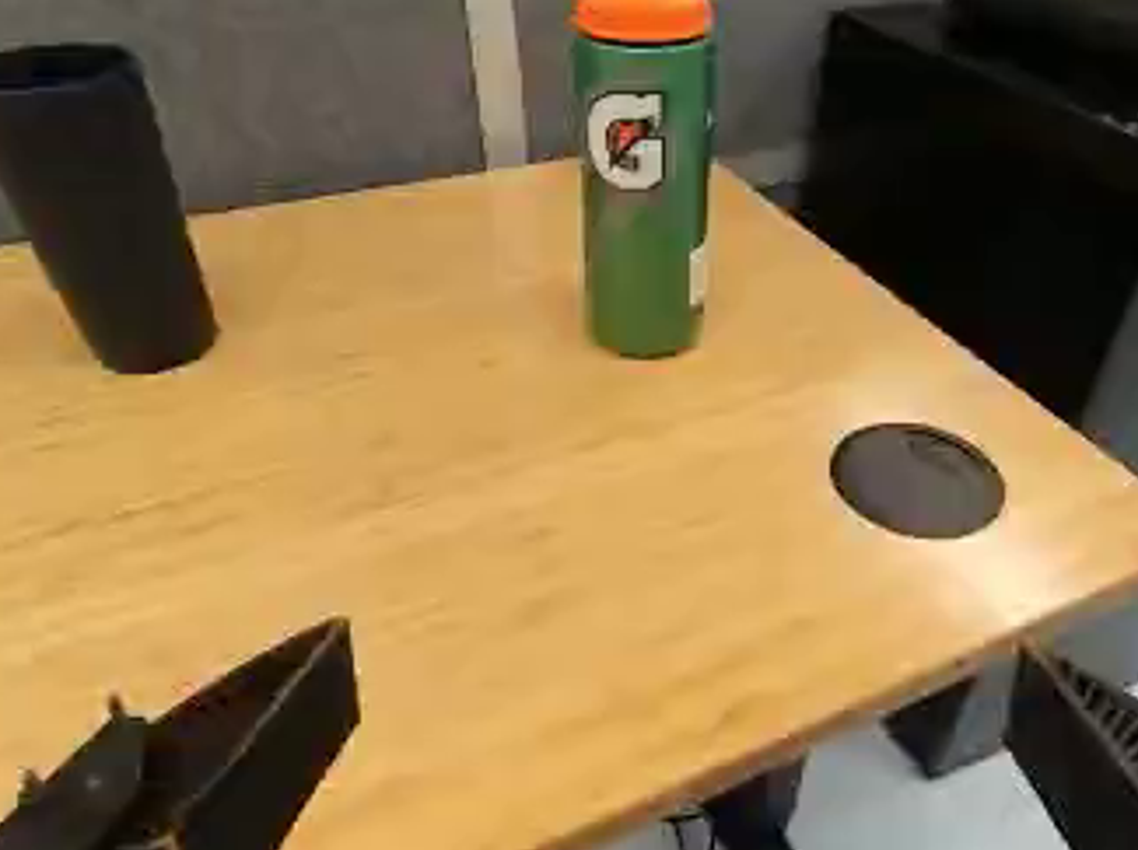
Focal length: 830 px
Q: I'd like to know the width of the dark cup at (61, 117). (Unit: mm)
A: 81 mm or so.
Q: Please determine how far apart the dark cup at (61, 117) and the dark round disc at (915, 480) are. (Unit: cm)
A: Just about 46.3 cm.
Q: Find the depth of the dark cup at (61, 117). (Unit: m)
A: Around 0.398 m.
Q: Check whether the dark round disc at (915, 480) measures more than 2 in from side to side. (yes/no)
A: yes
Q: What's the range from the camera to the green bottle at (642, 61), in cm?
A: The camera is 41.5 cm from the green bottle at (642, 61).
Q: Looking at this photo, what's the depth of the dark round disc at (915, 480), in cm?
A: It's about 44.2 cm away.
